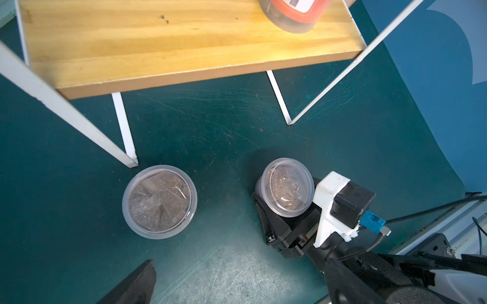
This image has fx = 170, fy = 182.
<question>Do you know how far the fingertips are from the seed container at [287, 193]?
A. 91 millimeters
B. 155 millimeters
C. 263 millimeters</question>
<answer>B</answer>
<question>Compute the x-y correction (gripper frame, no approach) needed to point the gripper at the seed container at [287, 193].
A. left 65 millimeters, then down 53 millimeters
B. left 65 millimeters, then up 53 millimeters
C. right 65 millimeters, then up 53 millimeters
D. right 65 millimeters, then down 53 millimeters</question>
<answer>D</answer>
